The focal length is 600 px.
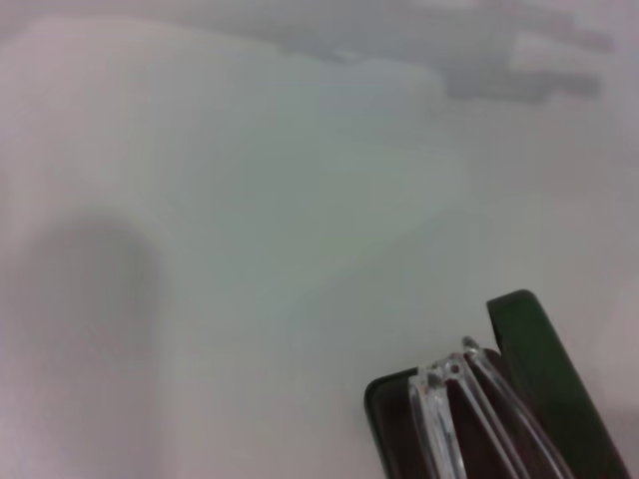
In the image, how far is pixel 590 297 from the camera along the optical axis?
0.313 metres

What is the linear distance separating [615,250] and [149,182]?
0.261 meters

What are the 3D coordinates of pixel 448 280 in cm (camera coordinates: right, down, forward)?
(6.4, 2.1, 31.8)

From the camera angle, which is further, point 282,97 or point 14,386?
point 282,97

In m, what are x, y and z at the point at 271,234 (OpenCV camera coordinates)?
(-0.030, -0.004, 0.333)

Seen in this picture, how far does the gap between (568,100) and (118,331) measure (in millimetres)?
299

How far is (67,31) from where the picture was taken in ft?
1.357

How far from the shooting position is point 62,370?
296mm

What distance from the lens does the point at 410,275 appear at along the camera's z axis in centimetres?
32.0

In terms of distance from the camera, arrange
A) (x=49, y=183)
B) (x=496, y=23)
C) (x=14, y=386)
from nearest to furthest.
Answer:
(x=14, y=386), (x=49, y=183), (x=496, y=23)

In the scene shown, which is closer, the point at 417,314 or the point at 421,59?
the point at 417,314

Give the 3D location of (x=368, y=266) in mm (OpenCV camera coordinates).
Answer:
(23, 14, 323)

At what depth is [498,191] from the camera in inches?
13.65

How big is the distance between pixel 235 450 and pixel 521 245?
18.1 centimetres

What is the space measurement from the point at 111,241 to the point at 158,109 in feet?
0.315

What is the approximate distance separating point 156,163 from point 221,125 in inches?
1.81

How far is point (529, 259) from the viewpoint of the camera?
1.062 feet

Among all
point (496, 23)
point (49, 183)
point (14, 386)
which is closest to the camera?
point (14, 386)

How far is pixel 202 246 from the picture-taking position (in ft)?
1.080

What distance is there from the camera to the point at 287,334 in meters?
0.304

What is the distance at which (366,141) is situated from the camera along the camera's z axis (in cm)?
36.6

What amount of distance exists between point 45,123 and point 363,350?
0.240 meters

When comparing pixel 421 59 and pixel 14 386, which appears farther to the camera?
pixel 421 59
